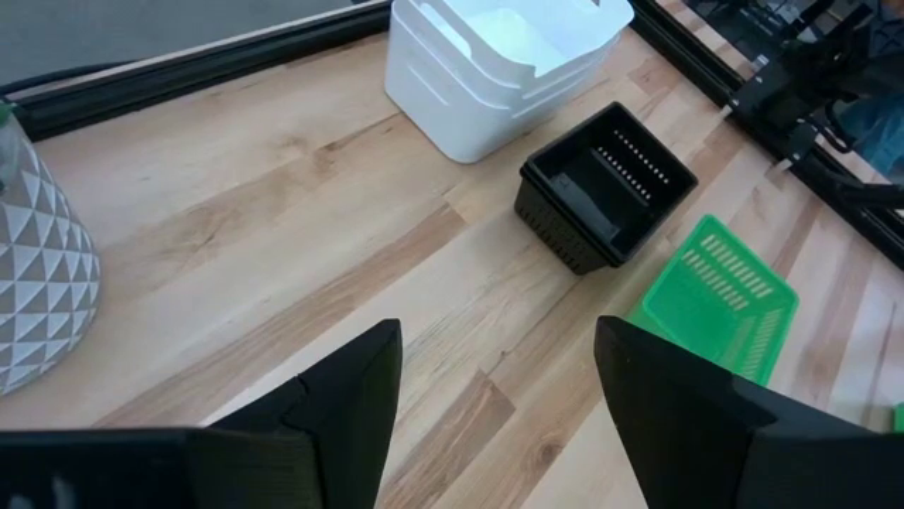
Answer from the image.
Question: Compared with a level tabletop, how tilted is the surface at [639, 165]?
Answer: around 81 degrees

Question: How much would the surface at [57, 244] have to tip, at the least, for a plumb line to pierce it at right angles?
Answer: around 89 degrees

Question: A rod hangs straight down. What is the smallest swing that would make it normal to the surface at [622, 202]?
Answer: around 6 degrees

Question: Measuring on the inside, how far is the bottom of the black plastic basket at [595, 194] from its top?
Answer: around 59 millimeters

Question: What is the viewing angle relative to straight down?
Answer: around 35 degrees

